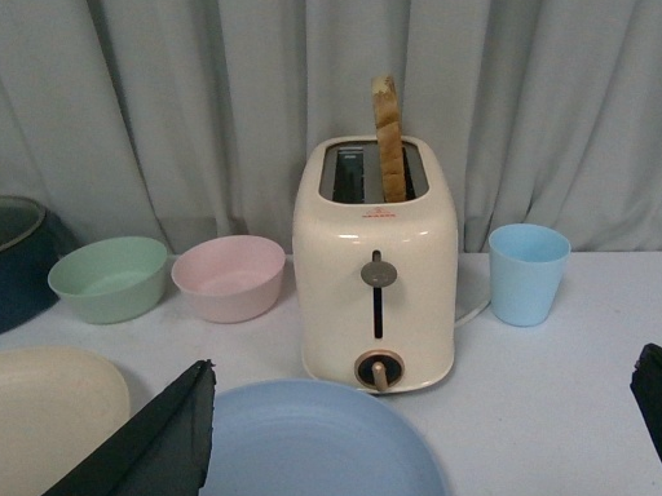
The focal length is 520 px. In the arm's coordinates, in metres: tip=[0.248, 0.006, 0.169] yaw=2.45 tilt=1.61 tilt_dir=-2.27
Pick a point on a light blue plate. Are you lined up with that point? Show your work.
Light blue plate: at (317, 473)
Going straight down, the gripper lands: below the picture
Error right in the picture ≈ -0.047 m
Error up in the picture ≈ 0.176 m
Picture right, in the arm's axes = (cos(yaw), sin(yaw)) = (cos(2.45), sin(2.45)) = (-0.770, 0.638)
Picture up, in the arm's axes = (-sin(yaw), cos(yaw)) = (-0.638, -0.770)
Move = error right · picture right + error up · picture up = -0.047 · (-0.770, 0.638) + 0.176 · (-0.638, -0.770) = (-0.076, -0.166) m
Goal = tip + move = (0.248, 0.006) + (-0.076, -0.166) = (0.172, -0.160) m
Distance to move = √((-0.076)² + (-0.166)²) = 0.183 m
Lined up (within 0.02 m)? 0.183 ≥ 0.02, so no
